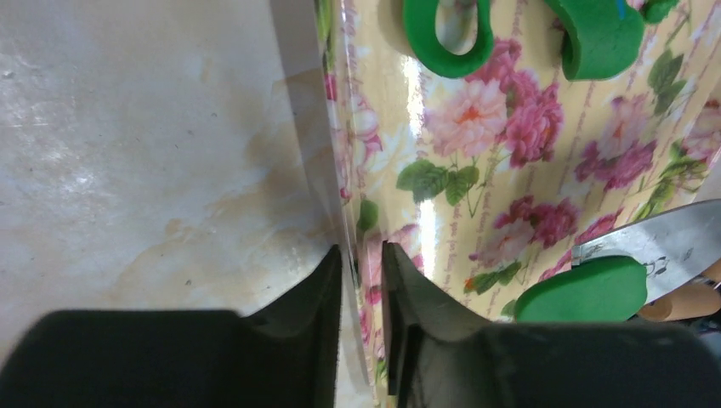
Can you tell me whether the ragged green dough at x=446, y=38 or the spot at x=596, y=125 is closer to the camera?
the ragged green dough at x=446, y=38
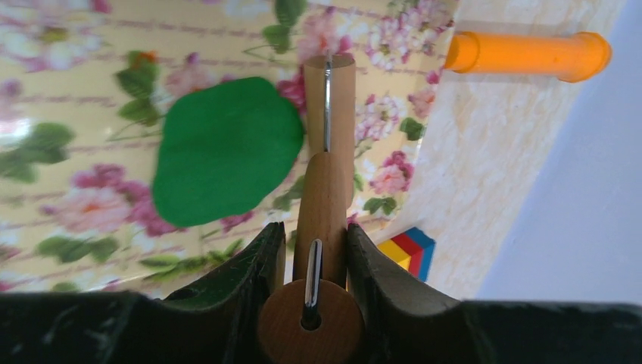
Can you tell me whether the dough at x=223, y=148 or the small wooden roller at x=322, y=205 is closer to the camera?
the small wooden roller
